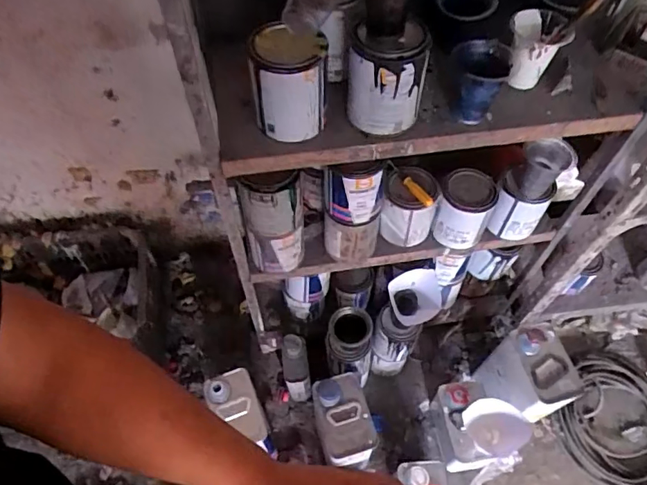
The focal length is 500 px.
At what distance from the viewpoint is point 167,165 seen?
3.943 feet

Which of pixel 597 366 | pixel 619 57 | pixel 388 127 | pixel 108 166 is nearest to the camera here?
pixel 388 127

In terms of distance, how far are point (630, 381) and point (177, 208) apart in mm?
1345

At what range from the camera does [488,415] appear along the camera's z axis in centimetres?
108.1

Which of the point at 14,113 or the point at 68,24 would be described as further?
the point at 14,113

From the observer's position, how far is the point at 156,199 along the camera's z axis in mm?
1306

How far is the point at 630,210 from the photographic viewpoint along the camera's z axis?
3.043ft

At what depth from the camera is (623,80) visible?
0.838 meters

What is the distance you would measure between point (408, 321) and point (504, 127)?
47.8cm

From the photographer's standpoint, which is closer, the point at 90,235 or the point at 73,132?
the point at 73,132

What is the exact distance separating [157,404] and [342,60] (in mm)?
595

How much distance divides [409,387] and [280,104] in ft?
3.166

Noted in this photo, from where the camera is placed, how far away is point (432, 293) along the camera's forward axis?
1.159 m

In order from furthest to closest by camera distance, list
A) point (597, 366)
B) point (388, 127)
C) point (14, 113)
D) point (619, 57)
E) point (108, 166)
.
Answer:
point (597, 366) > point (108, 166) > point (14, 113) > point (619, 57) > point (388, 127)

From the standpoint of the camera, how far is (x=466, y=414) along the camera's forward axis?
1.082 meters

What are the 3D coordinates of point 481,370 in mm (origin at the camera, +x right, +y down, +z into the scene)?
(415, 335, 1302)

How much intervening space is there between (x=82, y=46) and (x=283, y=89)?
42.6cm

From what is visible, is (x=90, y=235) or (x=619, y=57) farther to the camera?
(x=90, y=235)

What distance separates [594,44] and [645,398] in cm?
99.1

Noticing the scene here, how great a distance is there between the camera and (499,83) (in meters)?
0.712

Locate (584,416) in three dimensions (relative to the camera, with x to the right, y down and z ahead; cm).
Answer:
(70.0, 46.5, 133.1)

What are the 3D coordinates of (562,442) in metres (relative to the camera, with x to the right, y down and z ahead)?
(0.621, 0.520, 1.291)

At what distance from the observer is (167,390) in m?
0.407
